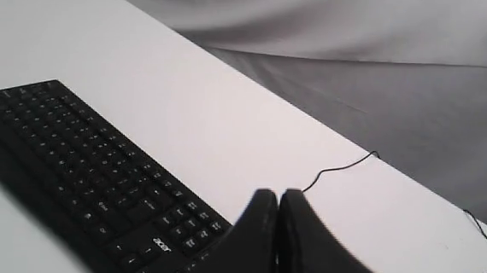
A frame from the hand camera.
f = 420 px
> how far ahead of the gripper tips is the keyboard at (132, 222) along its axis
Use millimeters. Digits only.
271
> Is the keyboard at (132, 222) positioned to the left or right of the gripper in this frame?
left
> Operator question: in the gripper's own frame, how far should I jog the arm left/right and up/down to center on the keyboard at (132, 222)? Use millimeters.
left by 143, then down by 172
